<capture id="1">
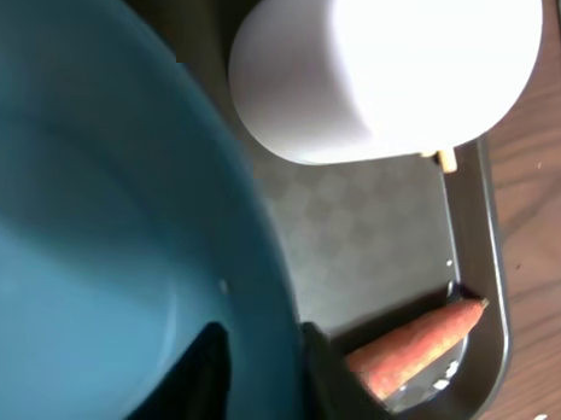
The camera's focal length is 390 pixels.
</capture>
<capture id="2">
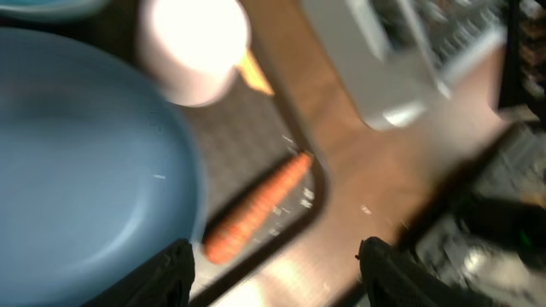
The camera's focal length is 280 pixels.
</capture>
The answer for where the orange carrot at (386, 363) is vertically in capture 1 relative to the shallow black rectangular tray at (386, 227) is down.
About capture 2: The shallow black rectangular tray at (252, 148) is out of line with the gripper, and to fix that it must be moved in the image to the right.
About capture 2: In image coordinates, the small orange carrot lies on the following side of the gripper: left.
